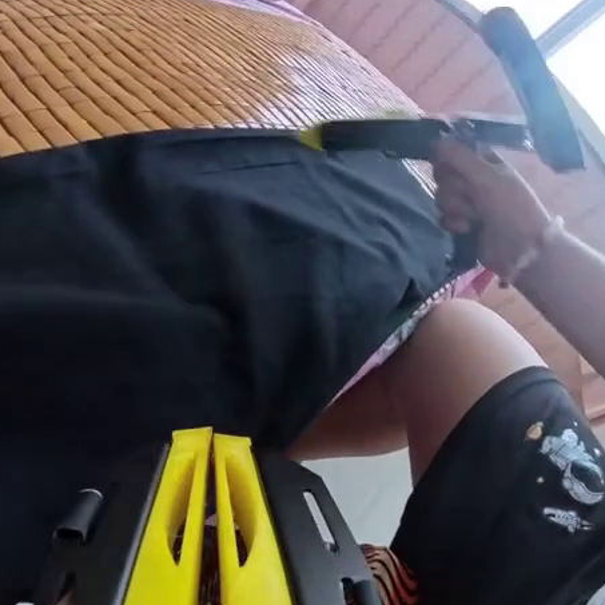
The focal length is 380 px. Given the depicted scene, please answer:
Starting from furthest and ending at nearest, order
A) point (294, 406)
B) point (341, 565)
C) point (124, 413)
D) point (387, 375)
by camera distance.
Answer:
point (387, 375)
point (294, 406)
point (124, 413)
point (341, 565)

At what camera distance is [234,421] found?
9.10 inches

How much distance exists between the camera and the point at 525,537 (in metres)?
0.238

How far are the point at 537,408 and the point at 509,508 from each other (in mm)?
106

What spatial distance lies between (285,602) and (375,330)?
29.8 cm

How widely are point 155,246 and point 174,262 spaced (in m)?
0.018

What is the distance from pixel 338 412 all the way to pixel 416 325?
0.588 ft

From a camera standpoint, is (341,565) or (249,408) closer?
(341,565)

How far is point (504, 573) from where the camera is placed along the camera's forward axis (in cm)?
22.4

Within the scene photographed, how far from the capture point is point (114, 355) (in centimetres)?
20.0

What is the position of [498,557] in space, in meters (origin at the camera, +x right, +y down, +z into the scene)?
(0.172, 0.185, 0.238)

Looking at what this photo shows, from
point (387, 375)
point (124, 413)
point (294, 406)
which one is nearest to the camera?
point (124, 413)

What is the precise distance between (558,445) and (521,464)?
43 millimetres

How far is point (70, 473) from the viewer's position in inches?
6.10

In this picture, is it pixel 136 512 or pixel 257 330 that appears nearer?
pixel 136 512

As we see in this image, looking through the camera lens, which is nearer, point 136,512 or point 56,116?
point 136,512

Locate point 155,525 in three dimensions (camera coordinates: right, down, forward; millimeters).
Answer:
(-32, 49, 69)

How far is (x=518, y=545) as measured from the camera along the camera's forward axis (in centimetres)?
23.6

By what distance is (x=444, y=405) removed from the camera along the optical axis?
0.391m

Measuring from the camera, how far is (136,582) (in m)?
0.053

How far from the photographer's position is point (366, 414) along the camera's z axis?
0.522 m

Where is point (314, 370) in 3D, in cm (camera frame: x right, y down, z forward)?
(0.9, 5.0, 28.2)

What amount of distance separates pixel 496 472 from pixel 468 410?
74 millimetres
